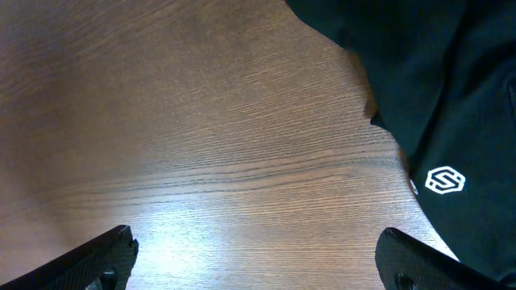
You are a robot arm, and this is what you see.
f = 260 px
Test item: indicate whether the white logo at pixel [445, 180] is located left or right of the gripper. Tell me briefly.

right

